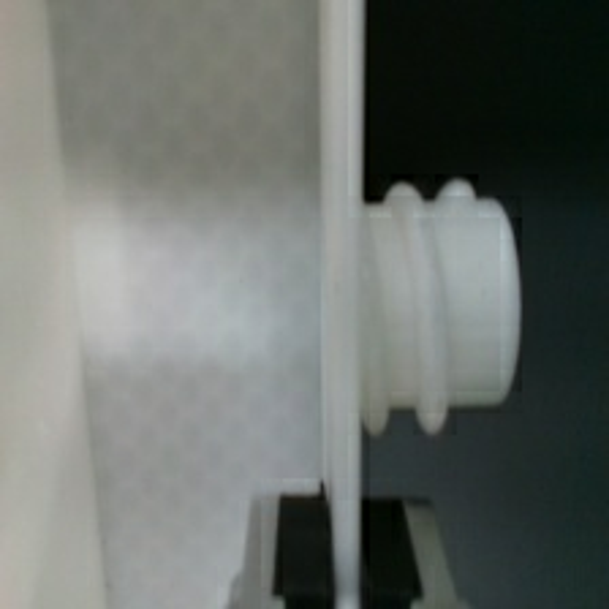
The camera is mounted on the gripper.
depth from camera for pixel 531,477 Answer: Roughly 12.1 cm.
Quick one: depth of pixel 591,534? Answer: Approximately 12.3 cm.
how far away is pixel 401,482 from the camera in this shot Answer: The camera is 12.0 cm from pixel 401,482.
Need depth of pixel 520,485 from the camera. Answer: 12.1 cm.
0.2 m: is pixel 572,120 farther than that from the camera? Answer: Nope.
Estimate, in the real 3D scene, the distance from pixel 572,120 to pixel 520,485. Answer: It comes to 5.6 cm.
